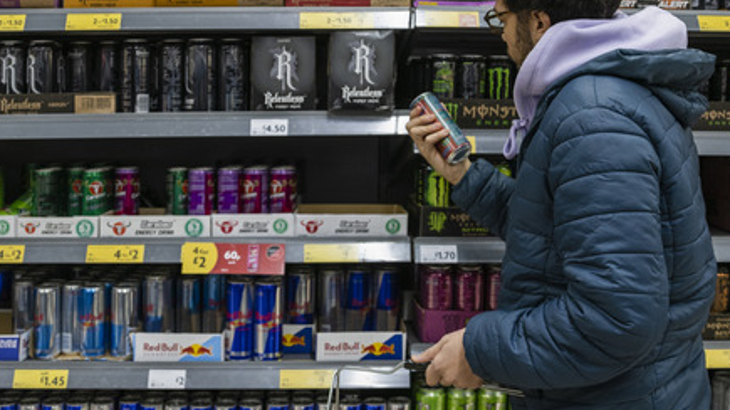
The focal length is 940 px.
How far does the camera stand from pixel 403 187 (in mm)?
3263

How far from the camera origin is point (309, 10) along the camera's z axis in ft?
8.48

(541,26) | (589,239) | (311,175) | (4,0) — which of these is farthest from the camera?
(311,175)

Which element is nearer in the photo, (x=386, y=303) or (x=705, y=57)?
(x=705, y=57)

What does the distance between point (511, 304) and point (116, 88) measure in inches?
56.5

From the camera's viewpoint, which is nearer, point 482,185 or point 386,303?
point 482,185

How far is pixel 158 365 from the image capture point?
2639 millimetres

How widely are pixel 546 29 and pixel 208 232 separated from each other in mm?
1229

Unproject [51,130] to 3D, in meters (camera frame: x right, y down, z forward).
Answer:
(-0.88, -0.21, 2.57)

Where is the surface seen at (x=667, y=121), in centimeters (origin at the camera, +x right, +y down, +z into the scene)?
(52, -14, 166)

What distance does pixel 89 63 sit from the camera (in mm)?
2697

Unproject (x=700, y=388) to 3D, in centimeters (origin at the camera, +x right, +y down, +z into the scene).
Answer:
(63, 35, 178)

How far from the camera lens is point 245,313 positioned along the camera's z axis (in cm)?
267

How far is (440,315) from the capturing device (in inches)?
106

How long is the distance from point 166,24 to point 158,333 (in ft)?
2.86

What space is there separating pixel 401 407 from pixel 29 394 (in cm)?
110

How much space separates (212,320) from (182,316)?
9cm

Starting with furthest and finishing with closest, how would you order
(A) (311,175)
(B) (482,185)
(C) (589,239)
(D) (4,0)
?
(A) (311,175)
(D) (4,0)
(B) (482,185)
(C) (589,239)

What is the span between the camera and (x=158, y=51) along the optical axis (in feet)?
8.77

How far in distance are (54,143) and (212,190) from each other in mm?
849

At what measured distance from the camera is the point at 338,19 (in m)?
2.59

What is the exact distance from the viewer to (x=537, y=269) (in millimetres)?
1672
